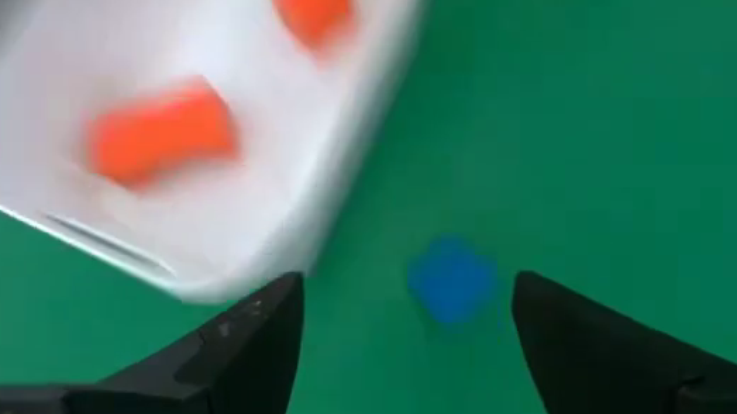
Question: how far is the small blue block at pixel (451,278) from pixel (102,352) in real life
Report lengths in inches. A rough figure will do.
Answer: about 7 inches

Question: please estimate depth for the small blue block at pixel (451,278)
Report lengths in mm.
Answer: about 220 millimeters

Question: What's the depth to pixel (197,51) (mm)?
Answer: about 260 millimeters

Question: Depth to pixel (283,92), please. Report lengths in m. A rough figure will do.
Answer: about 0.25 meters

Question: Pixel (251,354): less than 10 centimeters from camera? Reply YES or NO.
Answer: YES

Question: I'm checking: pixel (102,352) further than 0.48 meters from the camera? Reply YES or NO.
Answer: NO

